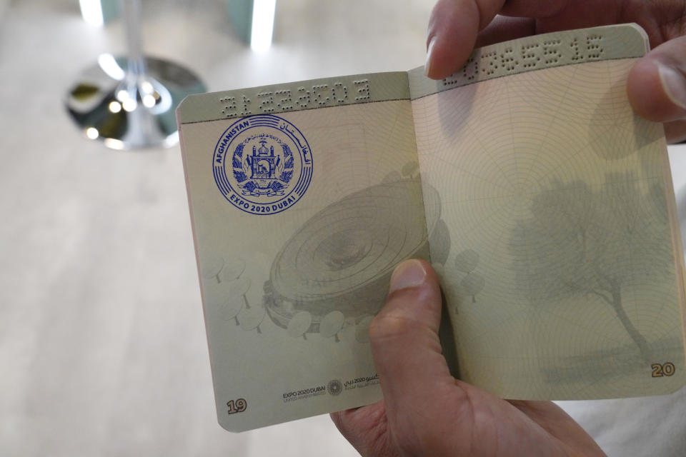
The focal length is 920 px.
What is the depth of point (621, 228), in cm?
32.8
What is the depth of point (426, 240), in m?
0.351
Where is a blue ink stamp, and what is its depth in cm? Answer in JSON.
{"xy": [262, 164], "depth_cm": 34.5}
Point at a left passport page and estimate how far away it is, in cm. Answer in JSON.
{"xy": [299, 238], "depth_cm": 34.6}
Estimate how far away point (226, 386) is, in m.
0.342
